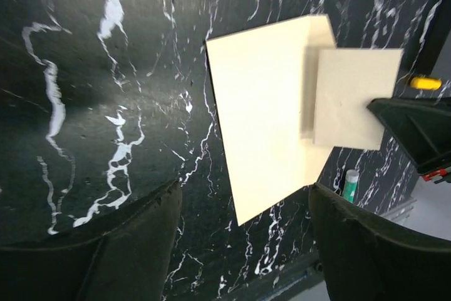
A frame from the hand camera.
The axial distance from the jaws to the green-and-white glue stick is 17.0 cm.
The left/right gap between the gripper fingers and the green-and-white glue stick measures 17.0 cm right.
